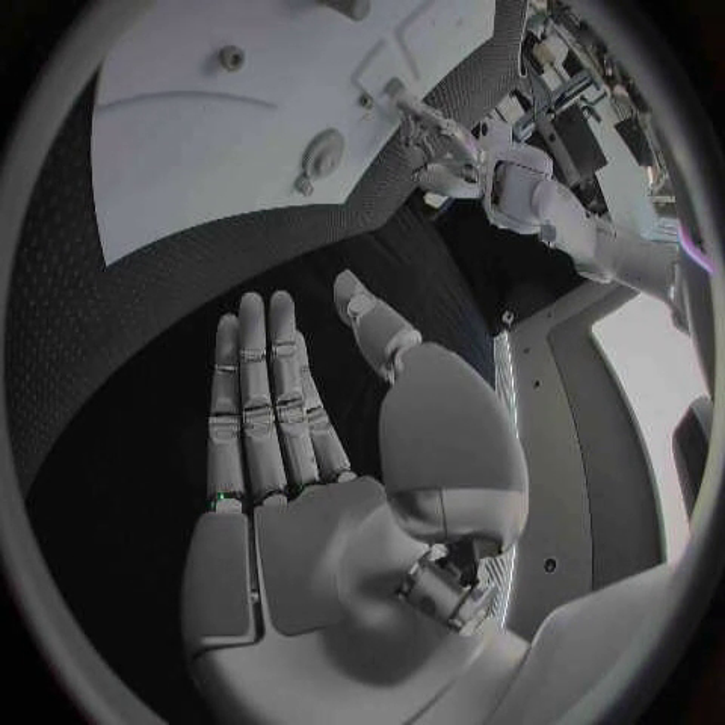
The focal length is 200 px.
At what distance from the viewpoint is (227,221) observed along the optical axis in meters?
0.182

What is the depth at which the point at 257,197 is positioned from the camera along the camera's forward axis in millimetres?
178

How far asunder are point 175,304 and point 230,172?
0.500 ft

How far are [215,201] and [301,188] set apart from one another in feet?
0.359

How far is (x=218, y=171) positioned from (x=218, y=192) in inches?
0.79

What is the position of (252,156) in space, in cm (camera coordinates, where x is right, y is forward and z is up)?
(-9.1, 13.1, 14.6)

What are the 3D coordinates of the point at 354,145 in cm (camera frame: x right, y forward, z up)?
(-0.2, 21.8, 23.5)

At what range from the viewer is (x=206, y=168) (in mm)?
105

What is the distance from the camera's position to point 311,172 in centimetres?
19.6

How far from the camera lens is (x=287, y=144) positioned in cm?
14.8

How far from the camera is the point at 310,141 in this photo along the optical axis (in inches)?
6.45

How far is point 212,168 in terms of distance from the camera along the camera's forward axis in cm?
11.0

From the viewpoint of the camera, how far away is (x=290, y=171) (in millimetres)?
184

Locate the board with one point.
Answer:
[197,153]
